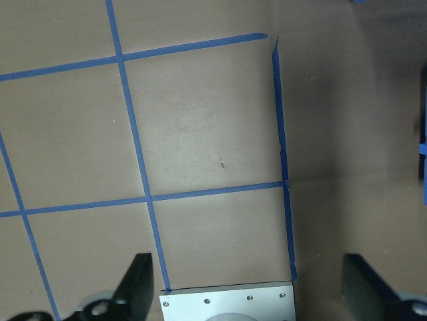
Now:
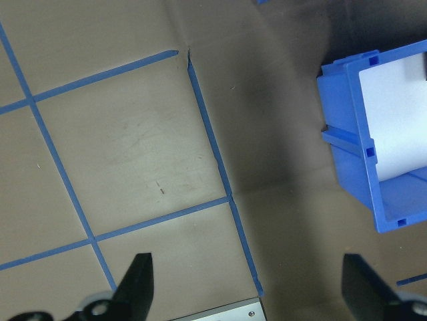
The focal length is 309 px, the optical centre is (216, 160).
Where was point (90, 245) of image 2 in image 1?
[145, 203]
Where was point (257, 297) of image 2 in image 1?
[290, 281]
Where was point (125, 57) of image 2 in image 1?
[215, 32]
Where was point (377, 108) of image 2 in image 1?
out of view
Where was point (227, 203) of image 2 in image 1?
[281, 188]
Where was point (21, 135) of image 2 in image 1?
[104, 89]
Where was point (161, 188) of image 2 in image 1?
[222, 162]
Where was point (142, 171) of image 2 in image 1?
[208, 143]
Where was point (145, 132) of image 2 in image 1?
[219, 106]
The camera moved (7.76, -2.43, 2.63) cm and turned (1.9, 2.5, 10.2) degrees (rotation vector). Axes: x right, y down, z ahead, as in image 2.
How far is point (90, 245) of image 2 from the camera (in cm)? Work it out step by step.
Match in image 1: (145, 203)
Lens distortion: small
With the camera's turn undone = (145, 203) rotated by (-1.9, -2.5, -10.2) degrees = (140, 227)
Disparity in x = 140 - 90 = 50 px
Pixels from centre = 140 - 216 = -76 px
Depth = (focal length × move right - pixels from centre × move ahead) / disparity = (309 × 7.76 - (-76) × 2.63) / 50 = (2397.84 - (-199.88)) / 50 = 2597.72 / 50 = 52.0 cm
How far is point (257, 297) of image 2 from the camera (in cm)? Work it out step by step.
Match in image 1: (290, 281)
Lens distortion: small
With the camera's turn undone = (290, 281) rotated by (-1.9, -2.5, -10.2) degrees = (298, 278)
Disparity in x = 298 - 257 = 41 px
Pixels from centre = 298 - 216 = 82 px
Depth = (focal length × move right - pixels from centre × move ahead) / disparity = (309 × 7.76 - 82 × 2.63) / 41 = (2397.84 - 215.66) / 41 = 2182.18 / 41 = 53.2 cm
